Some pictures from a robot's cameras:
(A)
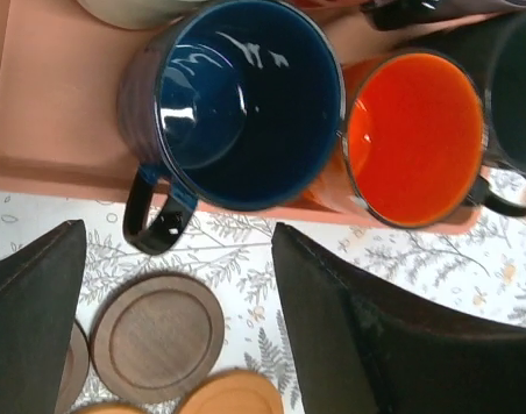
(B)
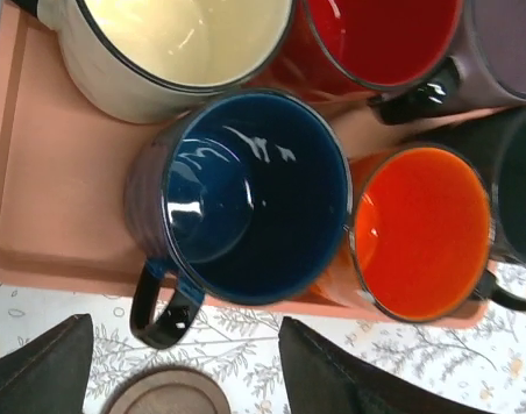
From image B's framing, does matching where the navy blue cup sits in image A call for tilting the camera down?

yes

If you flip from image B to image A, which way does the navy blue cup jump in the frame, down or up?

up

